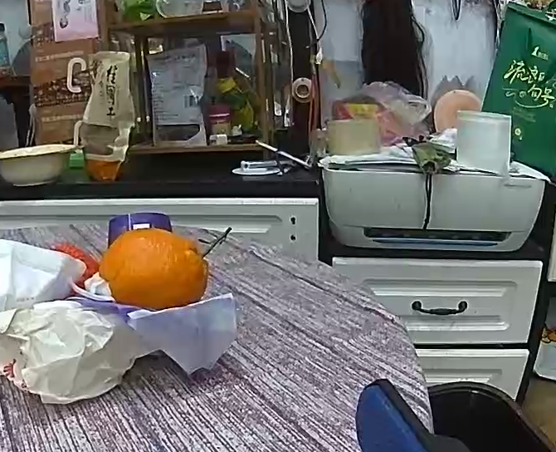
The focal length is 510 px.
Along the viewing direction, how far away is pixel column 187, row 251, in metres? 0.420 metres
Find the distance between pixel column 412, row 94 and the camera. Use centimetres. 117.0 centimetres
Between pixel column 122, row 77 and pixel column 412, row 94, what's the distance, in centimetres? 67.3 centimetres
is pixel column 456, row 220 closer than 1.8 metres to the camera yes
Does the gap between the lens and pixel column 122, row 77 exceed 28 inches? yes
